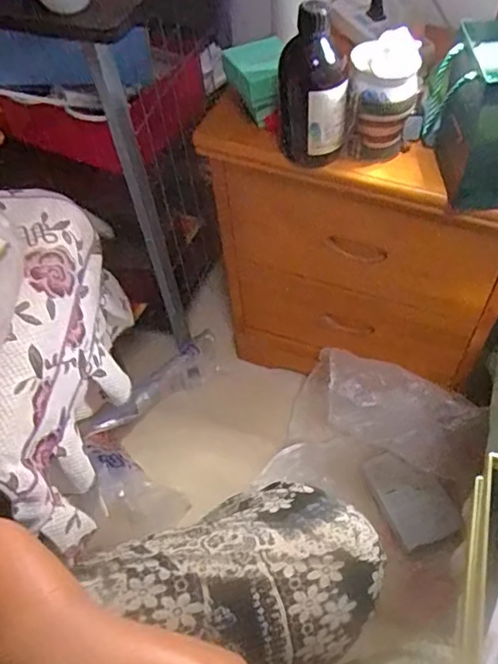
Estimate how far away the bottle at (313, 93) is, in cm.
61.7
